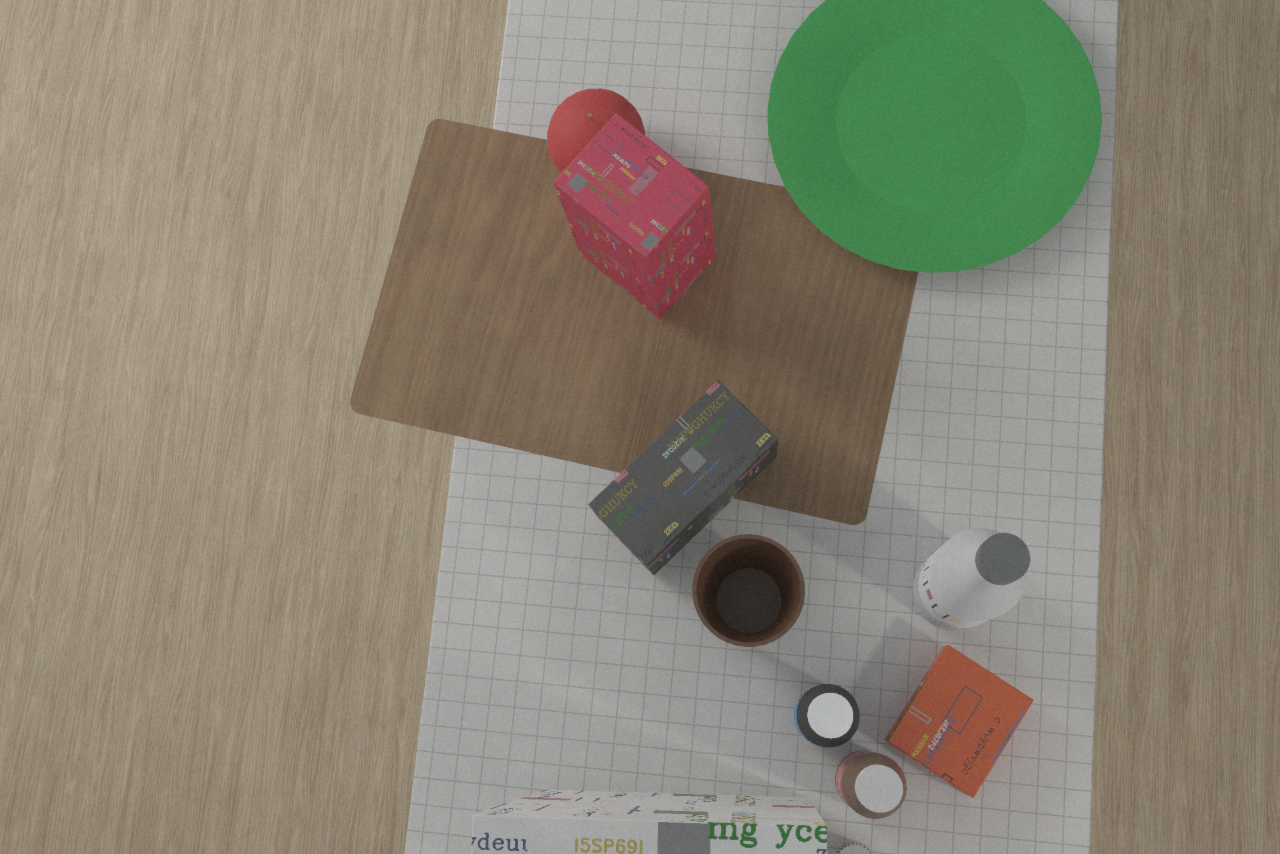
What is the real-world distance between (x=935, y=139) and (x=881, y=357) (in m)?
0.184

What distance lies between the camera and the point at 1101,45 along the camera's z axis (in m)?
1.165

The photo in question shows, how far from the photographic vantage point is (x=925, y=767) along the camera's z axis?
105.9 centimetres

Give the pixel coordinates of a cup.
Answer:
(748, 590)

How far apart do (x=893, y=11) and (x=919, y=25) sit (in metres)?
0.024

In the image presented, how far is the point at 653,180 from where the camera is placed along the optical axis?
3.289ft

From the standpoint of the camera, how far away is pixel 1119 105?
1780 mm

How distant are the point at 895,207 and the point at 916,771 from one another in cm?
43.6

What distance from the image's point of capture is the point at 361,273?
1.813 metres

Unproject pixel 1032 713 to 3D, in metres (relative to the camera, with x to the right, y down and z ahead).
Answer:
(0.290, 0.212, 1.067)

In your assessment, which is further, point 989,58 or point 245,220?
point 245,220

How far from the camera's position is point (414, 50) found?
1.868 meters

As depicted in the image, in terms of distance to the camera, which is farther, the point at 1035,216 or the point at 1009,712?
the point at 1035,216

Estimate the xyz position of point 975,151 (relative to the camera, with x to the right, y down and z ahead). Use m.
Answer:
(0.267, -0.220, 1.151)

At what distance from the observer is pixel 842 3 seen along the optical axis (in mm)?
1173

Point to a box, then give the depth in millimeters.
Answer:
[959, 720], 1042 millimeters

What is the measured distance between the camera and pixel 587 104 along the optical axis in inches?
43.86

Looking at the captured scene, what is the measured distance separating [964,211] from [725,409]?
26.5 centimetres

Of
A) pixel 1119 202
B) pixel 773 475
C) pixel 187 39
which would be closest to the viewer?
pixel 773 475
